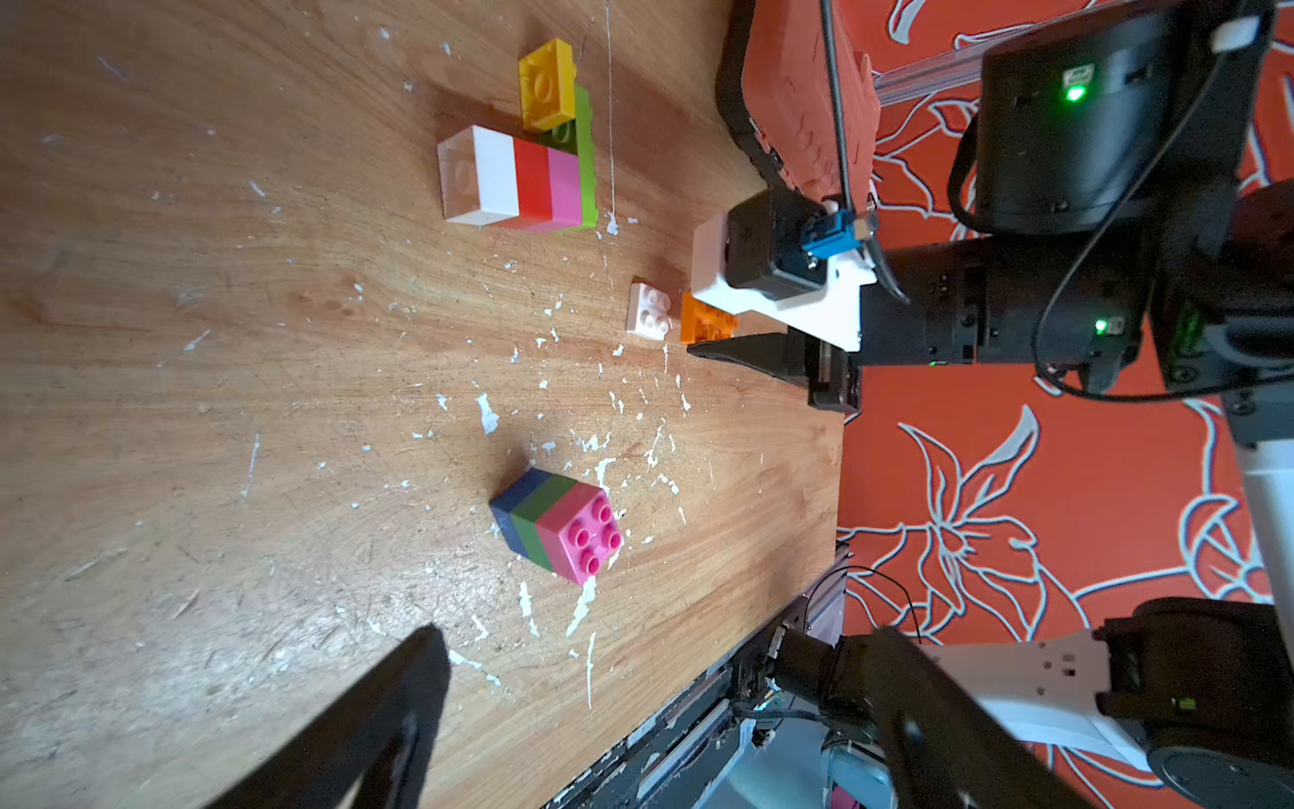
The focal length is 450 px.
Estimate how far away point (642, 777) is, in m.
0.36
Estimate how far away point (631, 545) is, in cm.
33.1
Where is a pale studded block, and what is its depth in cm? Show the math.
Pixel: (649, 301)
Edges: (646, 337), (653, 287)
Apparent span = √((653 - 646)² + (337 - 287)²) = 50 px
Actual span ≈ 3.4 cm
Depth = focal length · actual span / apparent span = 450 · 3.4 / 50 = 30.6 cm
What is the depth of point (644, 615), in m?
0.35
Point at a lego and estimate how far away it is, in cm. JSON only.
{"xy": [546, 71], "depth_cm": 22.5}
